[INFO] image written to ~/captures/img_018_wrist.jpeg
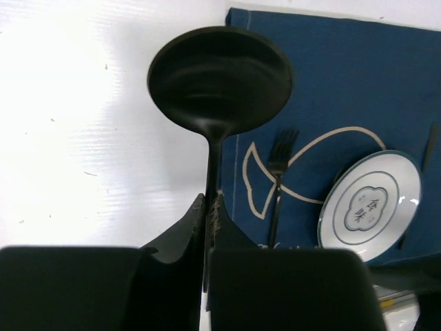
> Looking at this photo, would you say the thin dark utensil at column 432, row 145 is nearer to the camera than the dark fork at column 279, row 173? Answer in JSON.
{"value": false}
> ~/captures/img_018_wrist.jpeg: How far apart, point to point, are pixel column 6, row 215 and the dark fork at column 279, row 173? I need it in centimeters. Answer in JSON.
{"value_cm": 27.9}
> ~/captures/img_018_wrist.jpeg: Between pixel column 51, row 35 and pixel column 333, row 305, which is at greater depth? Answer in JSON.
{"value": "pixel column 51, row 35"}
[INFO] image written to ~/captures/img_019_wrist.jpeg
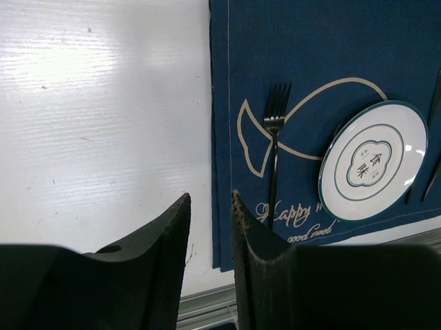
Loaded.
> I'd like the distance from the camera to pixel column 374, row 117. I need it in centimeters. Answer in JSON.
{"value_cm": 34.7}
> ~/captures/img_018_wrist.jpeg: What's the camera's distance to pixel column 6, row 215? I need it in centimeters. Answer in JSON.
{"value_cm": 24.5}
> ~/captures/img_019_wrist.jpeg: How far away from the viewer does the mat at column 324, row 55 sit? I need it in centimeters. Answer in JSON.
{"value_cm": 29.8}
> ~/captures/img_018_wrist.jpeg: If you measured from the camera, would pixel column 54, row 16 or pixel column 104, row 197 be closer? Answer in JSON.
{"value": "pixel column 54, row 16"}
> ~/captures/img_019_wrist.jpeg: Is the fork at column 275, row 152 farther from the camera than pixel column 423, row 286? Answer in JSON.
{"value": true}
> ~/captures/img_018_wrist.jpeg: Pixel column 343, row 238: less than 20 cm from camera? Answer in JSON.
{"value": false}
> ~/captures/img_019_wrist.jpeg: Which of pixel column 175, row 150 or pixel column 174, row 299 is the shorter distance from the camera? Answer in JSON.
{"value": "pixel column 174, row 299"}
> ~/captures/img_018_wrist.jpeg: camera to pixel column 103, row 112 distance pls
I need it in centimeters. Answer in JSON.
{"value_cm": 24.3}
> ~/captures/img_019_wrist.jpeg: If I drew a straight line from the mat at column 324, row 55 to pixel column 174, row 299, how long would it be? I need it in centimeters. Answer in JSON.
{"value_cm": 29.4}
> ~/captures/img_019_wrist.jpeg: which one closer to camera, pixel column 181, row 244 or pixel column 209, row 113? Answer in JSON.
{"value": "pixel column 181, row 244"}
